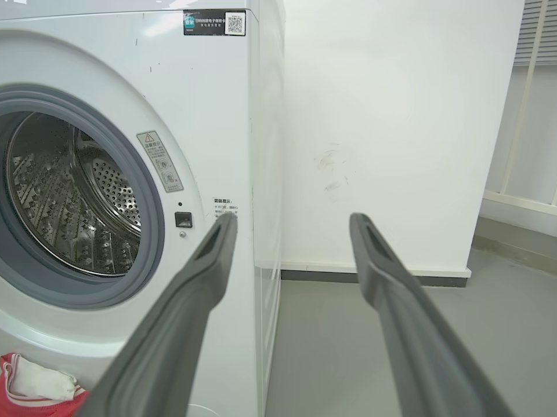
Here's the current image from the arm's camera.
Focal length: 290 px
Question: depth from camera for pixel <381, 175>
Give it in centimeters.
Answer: 92.1 centimeters

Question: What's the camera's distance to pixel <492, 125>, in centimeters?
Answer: 82.5 centimeters

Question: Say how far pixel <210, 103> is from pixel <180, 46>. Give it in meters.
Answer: 0.064 meters

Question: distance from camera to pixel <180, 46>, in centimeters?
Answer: 29.9 centimeters

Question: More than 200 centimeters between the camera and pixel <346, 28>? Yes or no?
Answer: No

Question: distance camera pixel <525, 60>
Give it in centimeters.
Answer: 113.3 centimeters

